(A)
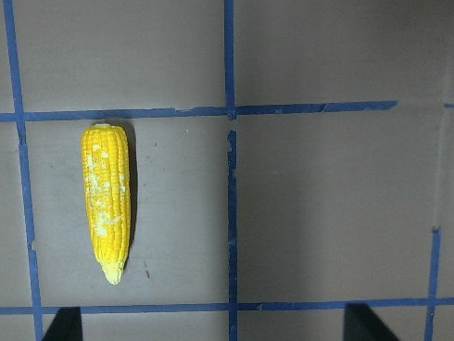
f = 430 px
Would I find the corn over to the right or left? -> left
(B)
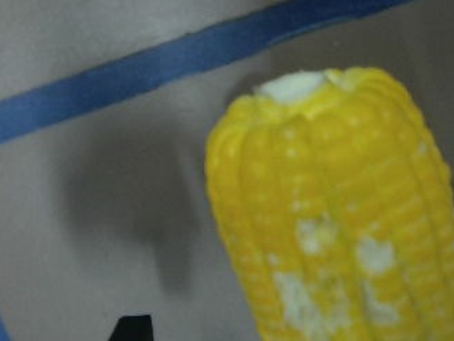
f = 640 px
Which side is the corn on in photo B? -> right
